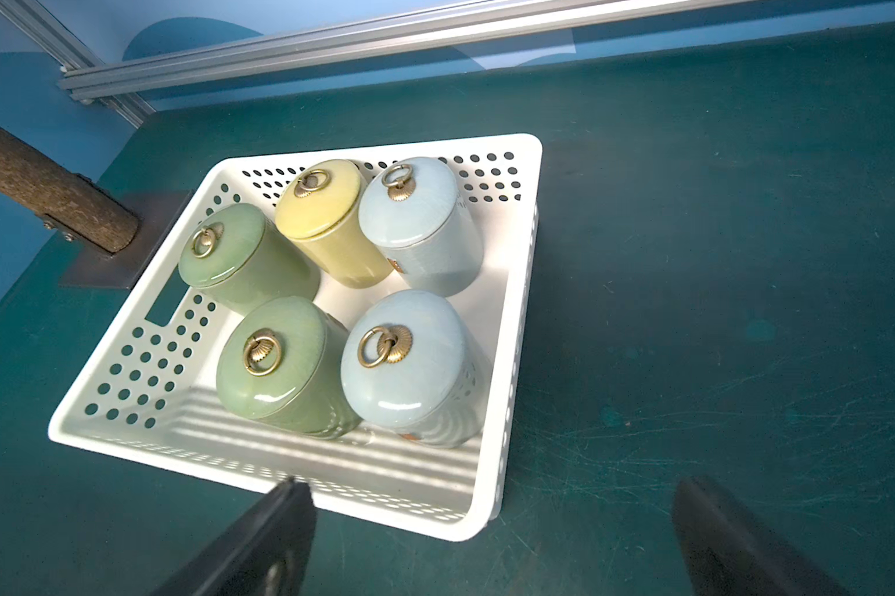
> Would translating the basket @ (143, 411) in the image's +x direction increase its horizontal distance from the gripper? (Y/N)
N.
> To get to the basket @ (143, 411) in this view, which way must the green canister @ (278, 380) slide, left or right?
Left.
> Does forward motion of 0.089 meters put the gripper's fingertips on the far side of the point level with the basket @ (143, 411)? (Y/N)
N.
> Horizontally in the photo, is the path from the green canister @ (278, 380) to the blue canister @ (413, 213) to the right or to the left?
Right.
> Picture-wise, does getting the green canister @ (278, 380) to the blue canister @ (413, 213) require moving it down or up?
Up.
> In the wrist camera image, which vertical direction is the blue canister @ (413, 213) from the basket @ (143, 411)? Reply with down or up.
Up.
